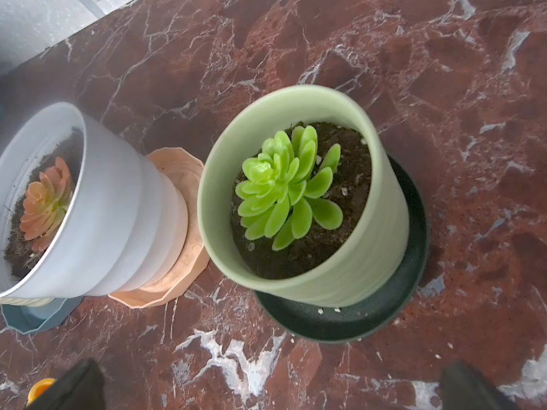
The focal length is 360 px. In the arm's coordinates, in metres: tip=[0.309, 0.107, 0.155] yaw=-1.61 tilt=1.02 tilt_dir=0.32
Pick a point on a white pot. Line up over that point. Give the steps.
White pot: at (111, 205)
Spot straight below the gripper: (397, 366)
Gap right in the image ≈ -0.145 m
Gap up in the image ≈ 0.084 m
Image right, in the arm's axes = (cos(yaw), sin(yaw)) = (cos(-1.61), sin(-1.61)) = (-0.039, -0.999)
Image up, in the arm's axes = (-sin(yaw), cos(yaw)) = (0.999, -0.039)
Move = gap right * image right + gap up * image up = -0.145 * (-0.039, -0.999) + 0.084 * (0.999, -0.039) = (0.090, 0.142) m
New position = tip + move = (0.309, 0.107) + (0.090, 0.142) = (0.399, 0.249) m
Distance to move = sqrt(0.090^2 + 0.142^2) = 0.168 m
Lined up before moving (within 0.02 m)? 0.168 >= 0.02, so no
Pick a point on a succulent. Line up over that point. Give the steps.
Succulent: at (285, 187)
Spot straight below the gripper: (397, 366)
Gap right in the image ≈ -0.028 m
Gap up in the image ≈ 0.078 m
Image right, in the arm's axes = (cos(yaw), sin(yaw)) = (cos(-1.61), sin(-1.61)) = (-0.039, -0.999)
Image up, in the arm's axes = (-sin(yaw), cos(yaw)) = (0.999, -0.039)
Move = gap right * image right + gap up * image up = -0.028 * (-0.039, -0.999) + 0.078 * (0.999, -0.039) = (0.079, 0.025) m
New position = tip + move = (0.309, 0.107) + (0.079, 0.025) = (0.388, 0.132) m
Distance to move = sqrt(0.079^2 + 0.025^2) = 0.083 m
Lined up before moving (within 0.02 m)? 0.083 >= 0.02, so no
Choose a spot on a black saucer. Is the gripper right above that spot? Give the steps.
Black saucer: at (409, 286)
Spot straight below the gripper: (397, 366)
Gap right in the image ≈ 0.014 m
Gap up in the image ≈ 0.040 m
Image right, in the arm's axes = (cos(yaw), sin(yaw)) = (cos(-1.61), sin(-1.61)) = (-0.039, -0.999)
Image up, in the arm's axes = (-sin(yaw), cos(yaw)) = (0.999, -0.039)
Move = gap right * image right + gap up * image up = 0.014 * (-0.039, -0.999) + 0.040 * (0.999, -0.039) = (0.039, -0.016) m
New position = tip + move = (0.309, 0.107) + (0.039, -0.016) = (0.348, 0.091) m
Distance to move = sqrt(0.039^2 + (-0.016)^2) = 0.042 m
Lined up (within 0.02 m)? 0.042 >= 0.02, so no
